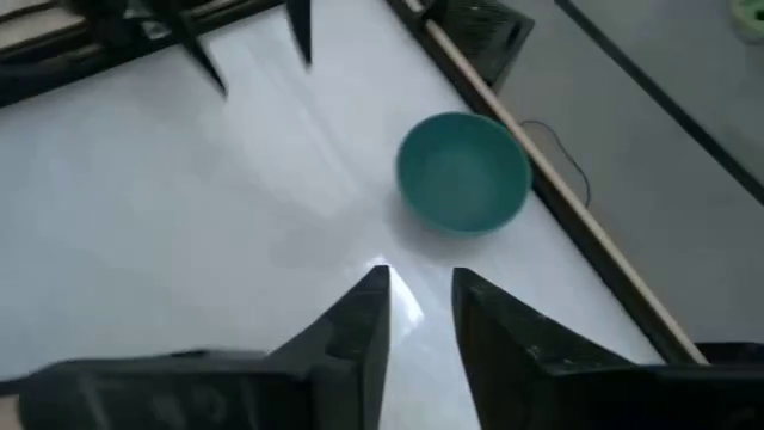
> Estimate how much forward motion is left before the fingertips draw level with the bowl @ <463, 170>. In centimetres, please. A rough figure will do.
39
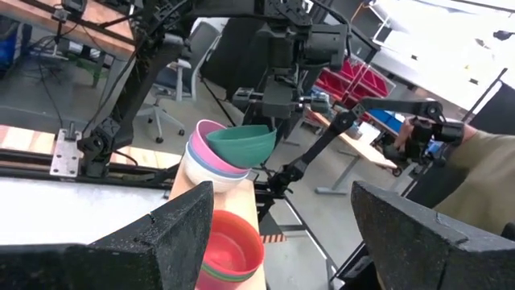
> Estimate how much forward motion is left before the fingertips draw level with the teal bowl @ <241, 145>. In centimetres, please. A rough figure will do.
39
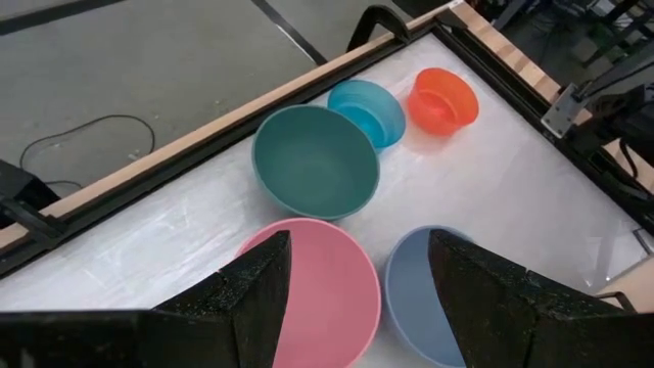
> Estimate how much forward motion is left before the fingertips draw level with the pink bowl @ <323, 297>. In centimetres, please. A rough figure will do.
21
